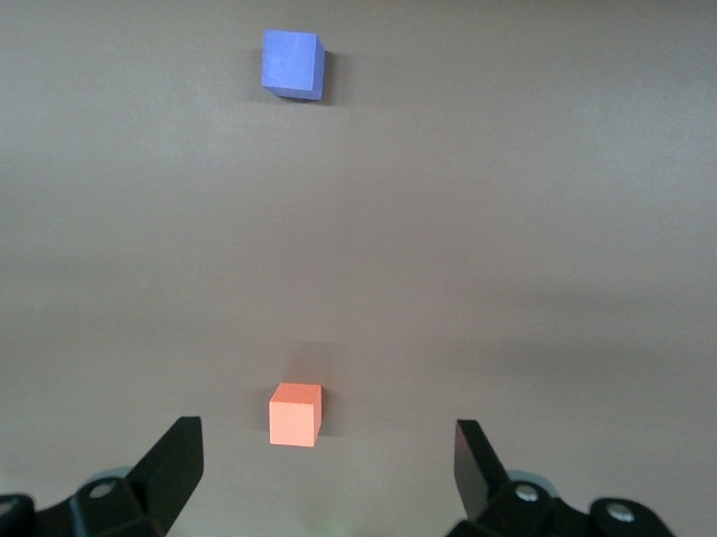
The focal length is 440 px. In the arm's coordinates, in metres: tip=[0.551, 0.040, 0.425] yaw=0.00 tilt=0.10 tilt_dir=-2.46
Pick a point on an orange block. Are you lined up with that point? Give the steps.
Orange block: at (295, 405)
Where the gripper would land: (375, 257)
Gap right in the picture: about -0.105 m
Gap up in the picture: about -0.191 m
Picture right, in the arm's axes = (cos(yaw), sin(yaw)) = (cos(0.00), sin(0.00)) = (1.000, 0.000)
Picture up, in the arm's axes = (-sin(yaw), cos(yaw)) = (0.000, 1.000)
Move = gap right * picture right + gap up * picture up = -0.105 * (1.000, 0.000) + (-0.191) * (0.000, 1.000) = (-0.105, -0.191) m
Goal = tip + move = (0.551, 0.040) + (-0.105, -0.191) = (0.446, -0.151) m
Distance to move = sqrt((-0.105)^2 + (-0.191)^2) = 0.218 m
Lined up (within 0.02 m)? 0.218 >= 0.02, so no
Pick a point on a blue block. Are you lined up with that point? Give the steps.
Blue block: at (295, 55)
Where the gripper would land: (375, 257)
Gap right in the picture: about -0.086 m
Gap up in the picture: about 0.239 m
Picture right, in the arm's axes = (cos(yaw), sin(yaw)) = (cos(0.00), sin(0.00)) = (1.000, 0.000)
Picture up, in the arm's axes = (-sin(yaw), cos(yaw)) = (0.000, 1.000)
Move = gap right * picture right + gap up * picture up = -0.086 * (1.000, 0.000) + 0.239 * (0.000, 1.000) = (-0.086, 0.239) m
Goal = tip + move = (0.551, 0.040) + (-0.086, 0.239) = (0.465, 0.279) m
Distance to move = sqrt((-0.086)^2 + 0.239^2) = 0.254 m
Lined up (within 0.02 m)? 0.254 >= 0.02, so no
